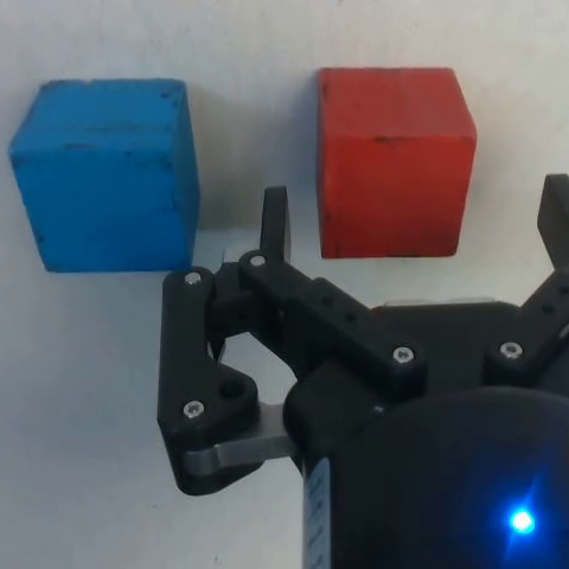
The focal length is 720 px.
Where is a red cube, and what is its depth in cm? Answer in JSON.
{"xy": [395, 159], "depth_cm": 22.9}
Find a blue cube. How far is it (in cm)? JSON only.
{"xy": [106, 174], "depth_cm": 22.7}
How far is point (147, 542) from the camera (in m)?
0.460
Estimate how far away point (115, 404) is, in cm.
37.3
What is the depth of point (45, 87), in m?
0.252
